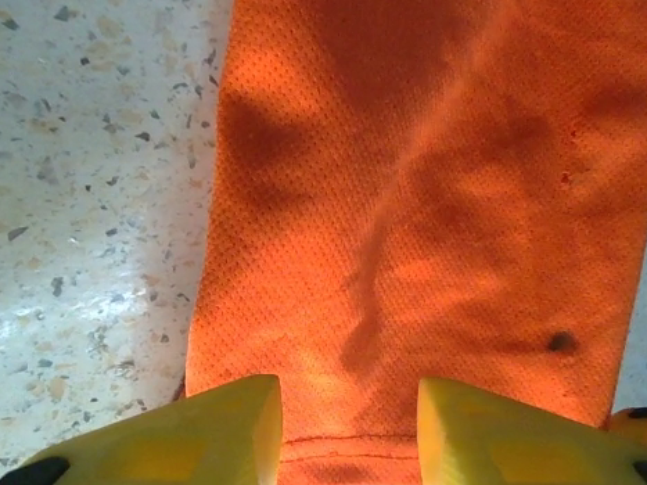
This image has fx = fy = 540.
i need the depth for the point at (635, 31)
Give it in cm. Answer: The depth is 16.8 centimeters.
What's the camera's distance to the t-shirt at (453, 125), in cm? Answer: It's 14.8 centimeters away.
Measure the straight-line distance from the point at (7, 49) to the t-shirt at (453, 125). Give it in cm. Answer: Approximately 10.7 centimeters.
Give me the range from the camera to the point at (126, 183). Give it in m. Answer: Looks like 0.113 meters.
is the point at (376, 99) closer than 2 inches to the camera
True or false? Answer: false
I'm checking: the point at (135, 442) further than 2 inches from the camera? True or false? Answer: true
